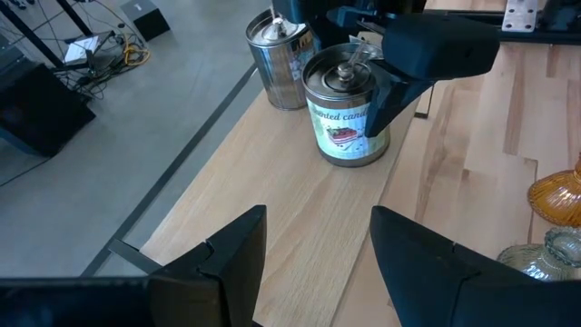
What's the z-distance of the surface at (267, 122) from the camera in meters? Roughly is fine. Digits only.

0.4

What is the direct line distance between the surface at (172, 23) and the surface at (402, 45) in meters? Roughly is fine. Digits only.

3.6

Compare the depth of the surface at (243, 96) and the surface at (186, 47). Which is farther?

surface at (186, 47)

What's the additional depth of the surface at (312, 34) compared with the surface at (402, 45) in meters? Roughly is fine. Digits only.

0.1

Verify: the surface at (240, 34) has smaller depth from the camera than the surface at (172, 23).

Yes

In the actual world, the surface at (267, 122) is how far from the surface at (312, 34) in meters? Roughly is fine. Digits only.

0.1

